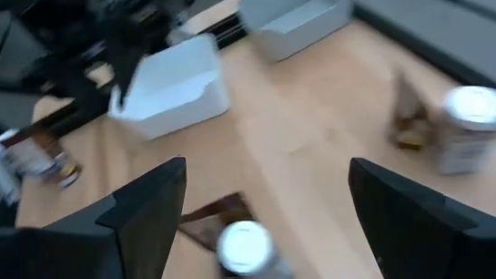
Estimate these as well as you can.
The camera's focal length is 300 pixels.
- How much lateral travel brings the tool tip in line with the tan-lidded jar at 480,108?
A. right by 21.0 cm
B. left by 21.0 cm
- A.
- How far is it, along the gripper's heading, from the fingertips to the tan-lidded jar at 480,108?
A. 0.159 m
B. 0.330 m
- A.
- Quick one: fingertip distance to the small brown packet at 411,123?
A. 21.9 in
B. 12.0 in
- B.
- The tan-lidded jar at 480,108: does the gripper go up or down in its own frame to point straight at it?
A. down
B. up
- A.
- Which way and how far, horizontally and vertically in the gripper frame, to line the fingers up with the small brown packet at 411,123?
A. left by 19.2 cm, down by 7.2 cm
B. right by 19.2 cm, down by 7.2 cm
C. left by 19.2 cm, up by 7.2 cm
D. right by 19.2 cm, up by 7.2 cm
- B.
